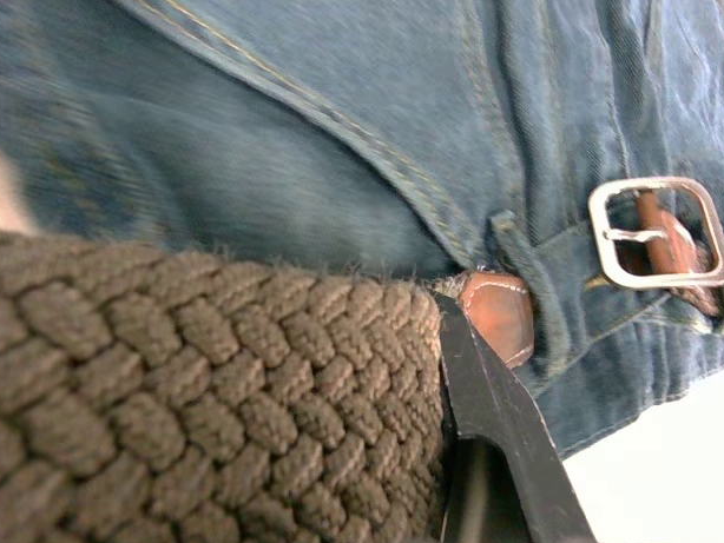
greater camera distance (the buckle at (662, 233), point (317, 213)) ... the buckle at (662, 233)
measured distance the buckle at (662, 233) to point (307, 41) ... 150mm
point (307, 41) z-depth ... 124mm
